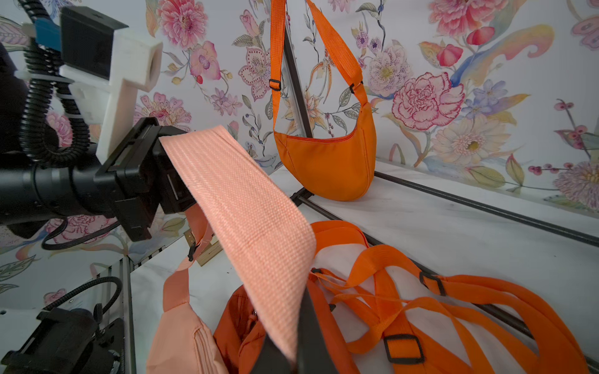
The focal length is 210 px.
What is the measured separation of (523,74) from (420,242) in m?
0.33

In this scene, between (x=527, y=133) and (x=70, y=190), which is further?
(x=527, y=133)

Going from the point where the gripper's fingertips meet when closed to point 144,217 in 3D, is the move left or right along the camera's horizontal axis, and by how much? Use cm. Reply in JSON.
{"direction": "left", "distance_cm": 11.1}

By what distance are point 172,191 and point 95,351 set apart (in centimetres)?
37.4

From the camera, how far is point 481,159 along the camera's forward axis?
46.8 centimetres

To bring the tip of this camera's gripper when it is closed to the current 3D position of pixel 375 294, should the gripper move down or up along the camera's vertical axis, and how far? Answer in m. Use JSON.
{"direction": "down", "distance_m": 0.120}

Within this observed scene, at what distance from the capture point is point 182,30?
0.56 metres

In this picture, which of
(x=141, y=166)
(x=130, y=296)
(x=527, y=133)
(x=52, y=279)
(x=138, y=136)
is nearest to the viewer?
(x=141, y=166)

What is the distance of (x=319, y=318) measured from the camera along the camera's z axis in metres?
0.26

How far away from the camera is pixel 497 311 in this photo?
0.28 meters

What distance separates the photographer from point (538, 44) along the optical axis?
338mm

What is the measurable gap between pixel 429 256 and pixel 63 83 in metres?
0.49

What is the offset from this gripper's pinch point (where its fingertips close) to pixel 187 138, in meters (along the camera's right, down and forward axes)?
(-0.073, -0.077, 0.049)

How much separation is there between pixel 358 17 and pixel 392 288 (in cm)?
57.5

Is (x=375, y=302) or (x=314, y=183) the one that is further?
(x=314, y=183)

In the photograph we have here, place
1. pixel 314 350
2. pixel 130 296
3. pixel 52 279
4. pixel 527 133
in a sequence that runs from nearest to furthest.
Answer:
pixel 314 350, pixel 527 133, pixel 130 296, pixel 52 279

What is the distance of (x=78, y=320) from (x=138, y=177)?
1.159ft

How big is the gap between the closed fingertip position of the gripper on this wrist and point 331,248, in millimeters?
365

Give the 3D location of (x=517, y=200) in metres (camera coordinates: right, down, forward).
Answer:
(0.443, 0.039, 0.411)

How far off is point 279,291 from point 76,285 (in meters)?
0.80

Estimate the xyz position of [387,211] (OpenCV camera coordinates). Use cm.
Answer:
(21.7, 6.8, 47.6)

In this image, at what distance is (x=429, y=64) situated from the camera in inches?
18.16

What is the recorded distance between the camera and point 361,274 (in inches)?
13.85

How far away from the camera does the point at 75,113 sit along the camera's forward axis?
0.467 feet

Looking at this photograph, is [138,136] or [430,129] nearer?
[138,136]

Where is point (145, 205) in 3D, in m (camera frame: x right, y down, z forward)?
(-0.108, 0.018, 0.154)

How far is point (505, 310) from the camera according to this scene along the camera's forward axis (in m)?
0.29
